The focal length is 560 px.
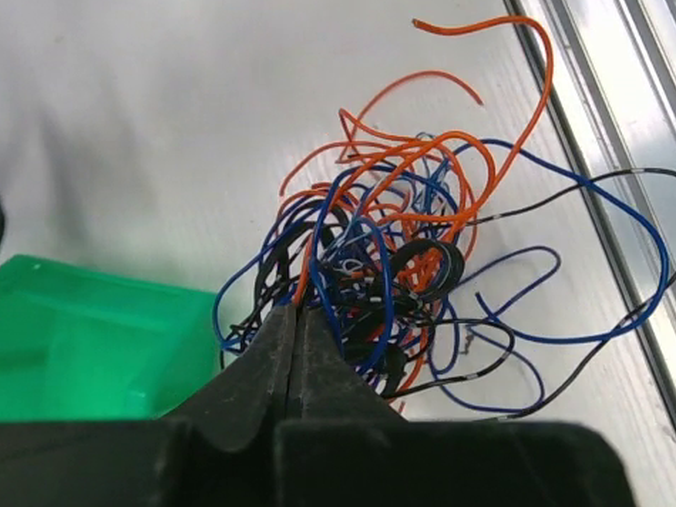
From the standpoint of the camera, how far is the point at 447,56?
0.909ft

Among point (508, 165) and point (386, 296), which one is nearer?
point (386, 296)

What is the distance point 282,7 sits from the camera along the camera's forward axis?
0.299 meters

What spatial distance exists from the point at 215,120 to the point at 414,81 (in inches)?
4.27

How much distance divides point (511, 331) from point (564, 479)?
23.9cm

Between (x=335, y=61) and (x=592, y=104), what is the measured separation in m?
0.127

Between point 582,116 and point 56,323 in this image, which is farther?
point 56,323

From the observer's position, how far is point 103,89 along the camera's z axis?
0.321 metres

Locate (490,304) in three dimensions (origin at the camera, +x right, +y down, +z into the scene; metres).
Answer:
(0.072, 0.024, 0.264)

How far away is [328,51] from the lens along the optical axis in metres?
0.291

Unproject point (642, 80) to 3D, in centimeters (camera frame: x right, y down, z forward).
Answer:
(13.8, -7.9, 25.6)

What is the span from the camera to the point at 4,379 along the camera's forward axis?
0.924 feet

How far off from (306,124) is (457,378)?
148 millimetres

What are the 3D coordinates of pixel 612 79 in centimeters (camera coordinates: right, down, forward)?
(12.6, -8.0, 25.8)

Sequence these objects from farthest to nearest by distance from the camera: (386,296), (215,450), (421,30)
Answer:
(421,30), (386,296), (215,450)

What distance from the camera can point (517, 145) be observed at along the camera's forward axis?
10.37 inches

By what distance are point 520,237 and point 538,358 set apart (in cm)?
5.6

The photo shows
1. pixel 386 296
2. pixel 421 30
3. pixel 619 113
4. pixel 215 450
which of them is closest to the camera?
pixel 215 450

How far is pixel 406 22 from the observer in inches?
11.14

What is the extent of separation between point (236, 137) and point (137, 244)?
0.269ft

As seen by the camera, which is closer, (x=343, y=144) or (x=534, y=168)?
(x=534, y=168)

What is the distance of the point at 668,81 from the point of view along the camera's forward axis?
0.253 m

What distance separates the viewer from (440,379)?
0.266 metres
